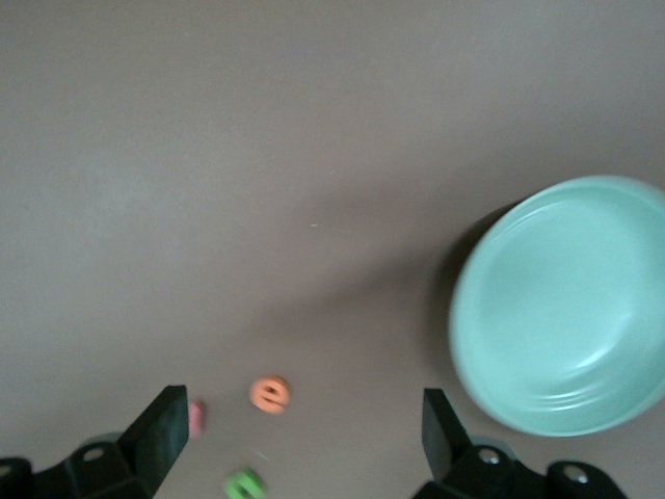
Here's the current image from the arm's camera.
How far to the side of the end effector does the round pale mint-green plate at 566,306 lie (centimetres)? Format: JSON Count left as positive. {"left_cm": -19.5}
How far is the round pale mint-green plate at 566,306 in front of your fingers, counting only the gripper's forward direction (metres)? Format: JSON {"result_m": 0.150}
